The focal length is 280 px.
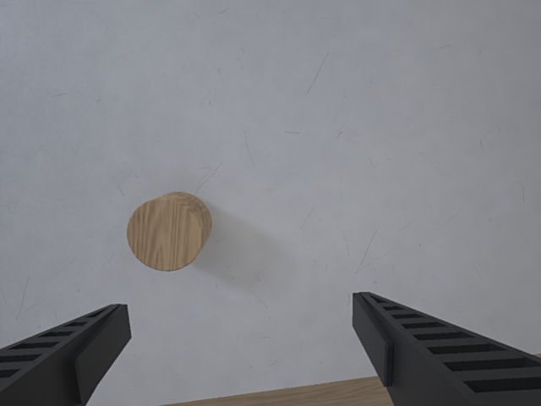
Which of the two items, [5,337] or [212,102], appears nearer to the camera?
[212,102]

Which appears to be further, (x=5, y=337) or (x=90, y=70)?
(x=5, y=337)

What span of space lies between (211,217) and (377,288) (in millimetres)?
155

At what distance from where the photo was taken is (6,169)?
8.56 inches

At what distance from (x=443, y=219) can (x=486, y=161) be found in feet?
0.186

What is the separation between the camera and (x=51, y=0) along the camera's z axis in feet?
0.652

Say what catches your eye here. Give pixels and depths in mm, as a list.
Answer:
- cylinder [169,231]: 192 mm

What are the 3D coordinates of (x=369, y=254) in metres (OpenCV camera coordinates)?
(0.084, 0.043, 0.239)

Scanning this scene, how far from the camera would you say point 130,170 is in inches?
8.68

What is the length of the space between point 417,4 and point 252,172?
0.567 feet

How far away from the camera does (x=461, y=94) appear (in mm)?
219

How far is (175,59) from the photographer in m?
0.208

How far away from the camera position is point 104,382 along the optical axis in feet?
0.824

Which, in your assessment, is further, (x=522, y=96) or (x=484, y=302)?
(x=484, y=302)

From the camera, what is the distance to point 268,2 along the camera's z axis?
204 mm

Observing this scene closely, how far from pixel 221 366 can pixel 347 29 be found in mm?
296

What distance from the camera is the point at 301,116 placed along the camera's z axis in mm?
218

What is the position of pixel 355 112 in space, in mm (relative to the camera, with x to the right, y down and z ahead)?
(66, -70, 219)
